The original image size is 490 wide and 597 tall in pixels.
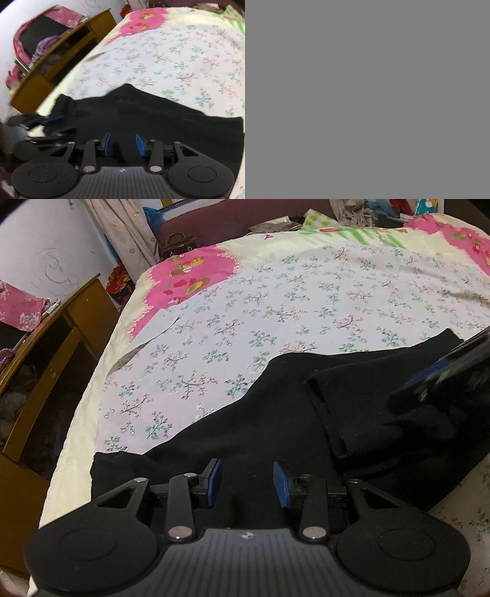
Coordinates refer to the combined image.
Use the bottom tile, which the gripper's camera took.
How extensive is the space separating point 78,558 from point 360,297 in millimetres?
491

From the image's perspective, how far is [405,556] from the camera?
43 millimetres

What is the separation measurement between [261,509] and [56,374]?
86.0cm

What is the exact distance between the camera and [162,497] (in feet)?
0.297

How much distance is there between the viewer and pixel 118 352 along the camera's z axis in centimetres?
45.0

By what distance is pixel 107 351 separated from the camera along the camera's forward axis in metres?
0.482

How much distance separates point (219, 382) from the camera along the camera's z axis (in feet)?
1.007

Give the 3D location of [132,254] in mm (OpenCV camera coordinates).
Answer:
(-903, -1271, 1334)

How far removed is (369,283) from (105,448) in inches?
23.47

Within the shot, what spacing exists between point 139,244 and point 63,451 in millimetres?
1800

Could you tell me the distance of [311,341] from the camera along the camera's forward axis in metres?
0.309

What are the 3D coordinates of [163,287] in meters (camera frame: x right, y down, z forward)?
(-0.269, -0.414, 0.635)

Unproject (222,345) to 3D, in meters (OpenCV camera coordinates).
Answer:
(-0.037, -0.108, 0.358)

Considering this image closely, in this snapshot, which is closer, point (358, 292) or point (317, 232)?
point (358, 292)

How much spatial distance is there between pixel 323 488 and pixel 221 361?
27.6 centimetres

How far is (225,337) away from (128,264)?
1.738 metres

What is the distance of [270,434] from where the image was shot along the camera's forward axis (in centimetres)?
23.1

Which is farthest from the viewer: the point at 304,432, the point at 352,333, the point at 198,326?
the point at 198,326

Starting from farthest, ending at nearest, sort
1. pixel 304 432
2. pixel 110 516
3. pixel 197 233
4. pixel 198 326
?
pixel 197 233
pixel 198 326
pixel 304 432
pixel 110 516

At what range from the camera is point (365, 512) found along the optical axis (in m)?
0.066

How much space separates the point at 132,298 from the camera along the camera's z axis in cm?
66.4

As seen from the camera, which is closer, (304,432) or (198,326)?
(304,432)
